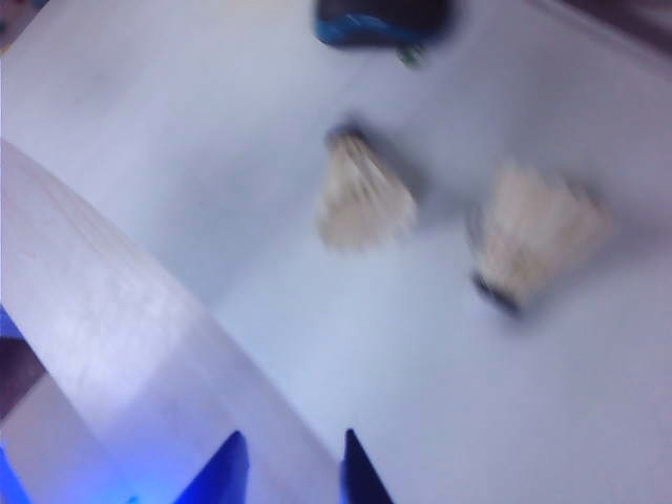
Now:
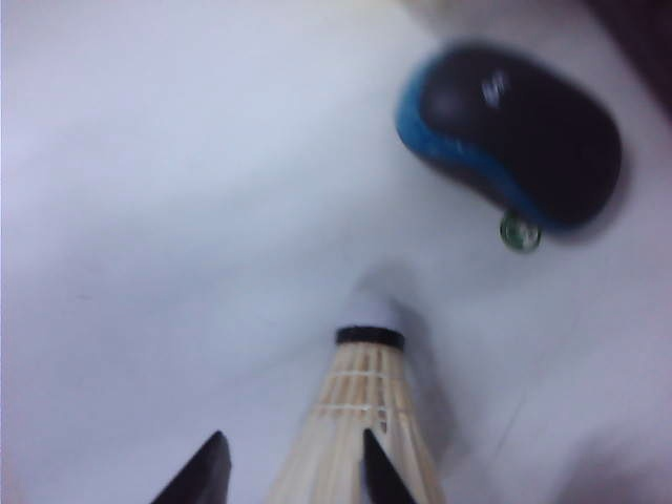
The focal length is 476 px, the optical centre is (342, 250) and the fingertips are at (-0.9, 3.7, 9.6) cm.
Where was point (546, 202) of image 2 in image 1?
[408, 25]
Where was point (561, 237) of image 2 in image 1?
[439, 48]
